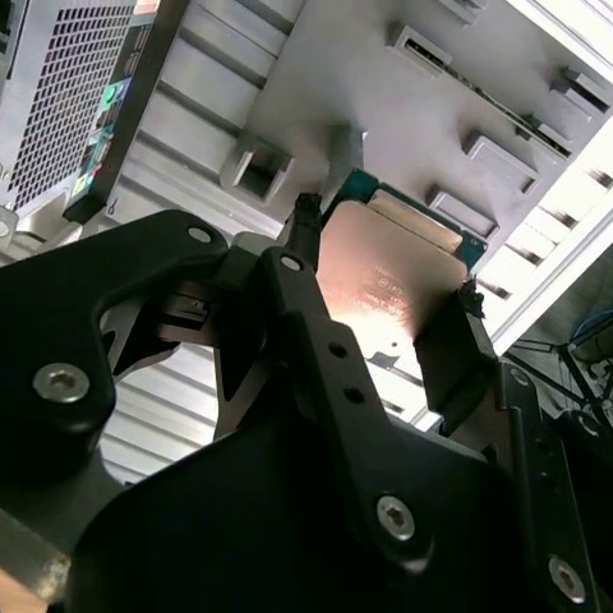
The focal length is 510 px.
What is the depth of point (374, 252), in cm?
14.0
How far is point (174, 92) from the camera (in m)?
0.36
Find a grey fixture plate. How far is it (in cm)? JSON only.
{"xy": [339, 73], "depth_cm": 34.3}
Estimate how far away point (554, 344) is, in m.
1.54
